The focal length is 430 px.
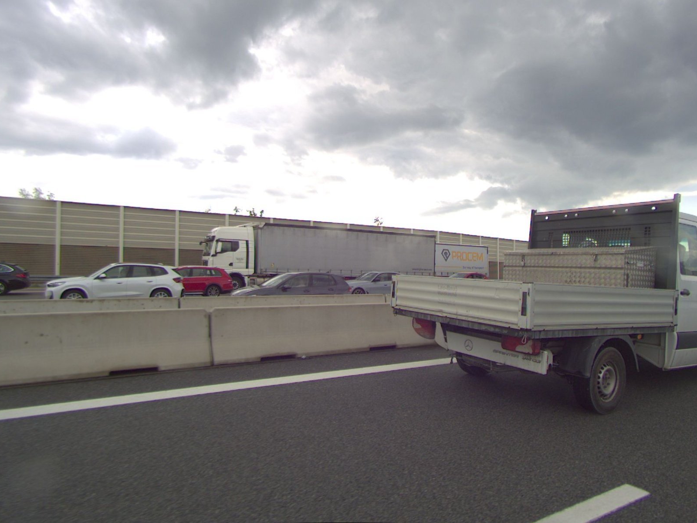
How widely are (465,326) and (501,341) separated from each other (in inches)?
19.8

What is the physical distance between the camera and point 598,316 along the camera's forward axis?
4.50 meters

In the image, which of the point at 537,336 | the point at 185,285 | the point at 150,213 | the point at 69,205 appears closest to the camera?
the point at 537,336

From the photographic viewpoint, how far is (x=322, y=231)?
90.2ft

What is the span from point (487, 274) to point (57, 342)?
17.2ft

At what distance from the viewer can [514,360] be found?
12.8 feet

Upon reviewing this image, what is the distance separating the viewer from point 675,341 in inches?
213

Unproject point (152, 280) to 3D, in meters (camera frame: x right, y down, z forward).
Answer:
(-7.11, 0.64, 15.56)

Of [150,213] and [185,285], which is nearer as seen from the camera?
[185,285]

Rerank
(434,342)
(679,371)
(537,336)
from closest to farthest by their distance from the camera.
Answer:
(434,342)
(537,336)
(679,371)

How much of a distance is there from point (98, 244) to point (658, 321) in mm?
34840

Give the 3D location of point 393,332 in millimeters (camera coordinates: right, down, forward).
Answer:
(324, 491, 3076)

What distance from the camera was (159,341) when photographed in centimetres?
598

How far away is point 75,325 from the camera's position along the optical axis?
551 cm

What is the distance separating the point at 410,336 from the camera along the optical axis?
3.17 m

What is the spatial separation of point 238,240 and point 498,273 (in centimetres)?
2216

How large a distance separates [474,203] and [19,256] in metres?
34.2

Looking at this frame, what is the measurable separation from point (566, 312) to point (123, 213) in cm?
3486

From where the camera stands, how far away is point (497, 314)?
3659mm

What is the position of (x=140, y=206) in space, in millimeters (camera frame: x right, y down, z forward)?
(-16241, -4115, 33547)

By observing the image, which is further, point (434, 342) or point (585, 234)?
point (585, 234)

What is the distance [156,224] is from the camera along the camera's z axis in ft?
112

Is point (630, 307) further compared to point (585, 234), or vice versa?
point (630, 307)
